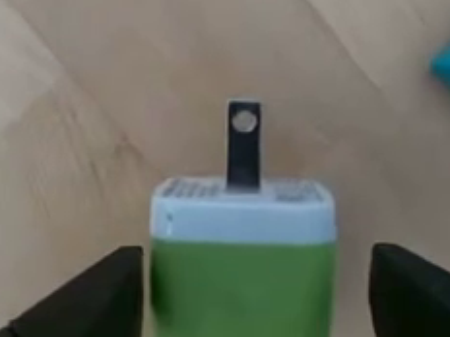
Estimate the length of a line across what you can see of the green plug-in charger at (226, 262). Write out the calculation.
Physical size ≈ 3.0 cm
Edges: (150, 262), (334, 262)
Apparent size = 334 − 150 = 184 px
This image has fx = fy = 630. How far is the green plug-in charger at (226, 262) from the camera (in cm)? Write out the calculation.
Distance from the camera = focal length × physical size ÷ apparent size = 630 × 3.0 ÷ 184 = 10.3 cm
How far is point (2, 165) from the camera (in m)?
0.136
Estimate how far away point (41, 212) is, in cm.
13.7
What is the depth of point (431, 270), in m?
0.093
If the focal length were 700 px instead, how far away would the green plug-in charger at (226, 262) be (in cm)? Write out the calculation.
Distance from the camera = focal length × physical size ÷ apparent size = 700 × 3.0 ÷ 184 = 11.4 cm
